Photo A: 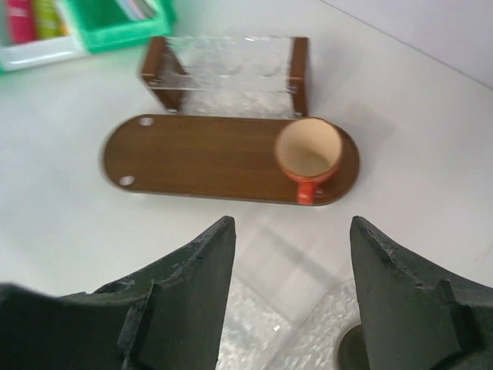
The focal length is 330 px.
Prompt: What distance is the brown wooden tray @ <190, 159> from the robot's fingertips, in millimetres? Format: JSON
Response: {"result_mm": 267}

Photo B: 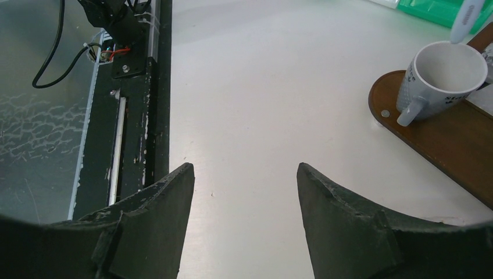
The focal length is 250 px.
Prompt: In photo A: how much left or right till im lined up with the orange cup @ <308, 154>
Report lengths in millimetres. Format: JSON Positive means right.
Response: {"right_mm": 13}

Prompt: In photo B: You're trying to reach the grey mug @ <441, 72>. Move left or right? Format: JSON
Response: {"result": "right"}

